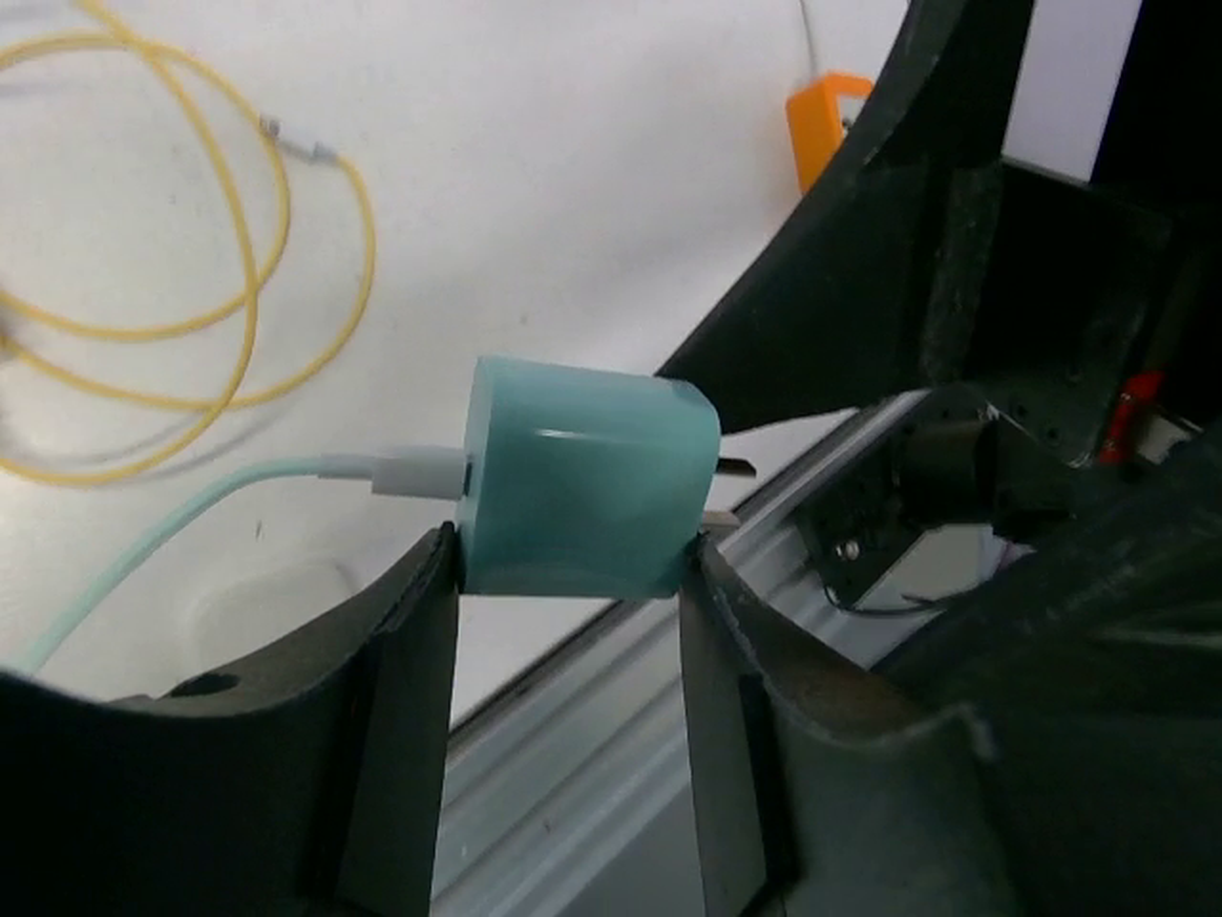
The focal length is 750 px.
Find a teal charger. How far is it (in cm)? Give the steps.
Pixel: (592, 467)
Endpoints: (575, 595), (600, 371)
Size in pixels = √((600 − 575)² + (595 − 371)²) = 225 px
True size ≈ 4.2 cm
Depth = focal length × true size ÷ size in pixels = 750 × 4.2 ÷ 225 = 14.0 cm
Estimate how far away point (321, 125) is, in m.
0.306
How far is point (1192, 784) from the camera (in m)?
0.032
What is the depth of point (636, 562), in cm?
14.0
